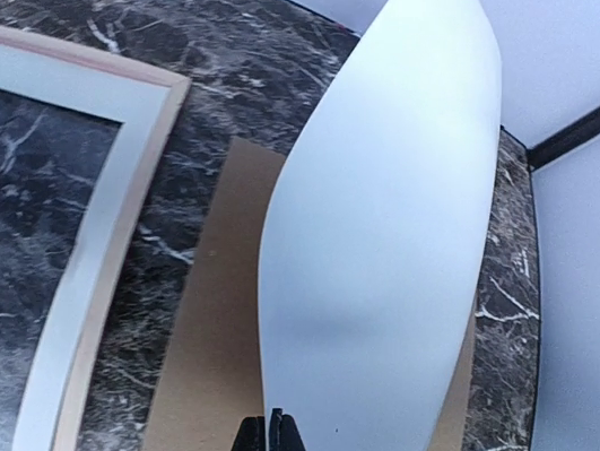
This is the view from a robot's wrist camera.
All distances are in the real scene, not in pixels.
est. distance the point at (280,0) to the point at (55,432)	519 millimetres
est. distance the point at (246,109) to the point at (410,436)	308 millimetres
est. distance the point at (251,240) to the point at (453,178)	166 millimetres
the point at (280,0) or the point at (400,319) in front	the point at (400,319)
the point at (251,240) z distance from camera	312 millimetres
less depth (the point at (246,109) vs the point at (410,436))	the point at (410,436)
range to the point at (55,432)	189 millimetres
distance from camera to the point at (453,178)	219 millimetres
